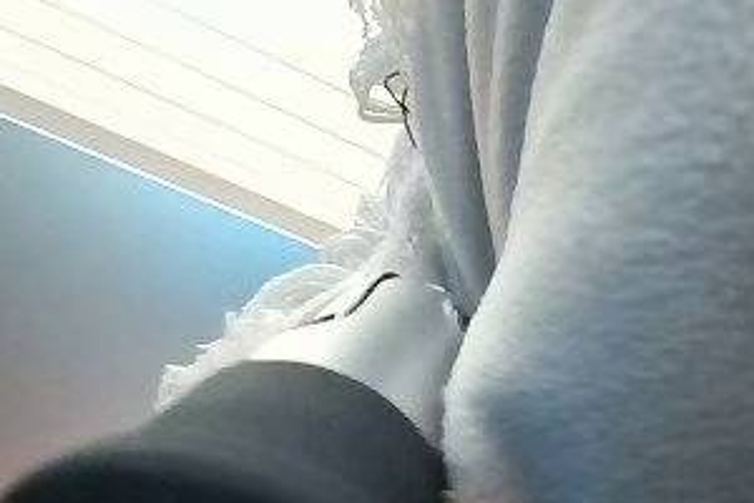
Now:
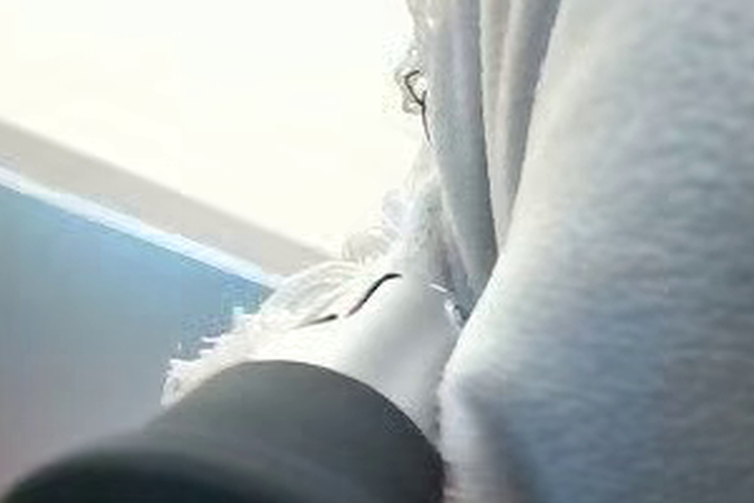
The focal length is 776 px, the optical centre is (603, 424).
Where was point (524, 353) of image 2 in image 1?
moved
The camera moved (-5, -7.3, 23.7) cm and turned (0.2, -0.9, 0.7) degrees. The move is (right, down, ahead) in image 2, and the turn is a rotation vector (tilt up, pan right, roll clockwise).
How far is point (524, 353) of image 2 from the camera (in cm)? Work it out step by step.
Same point in image 1: it moved, so can't triangulate
Estimated depth ≈ 7.0 cm
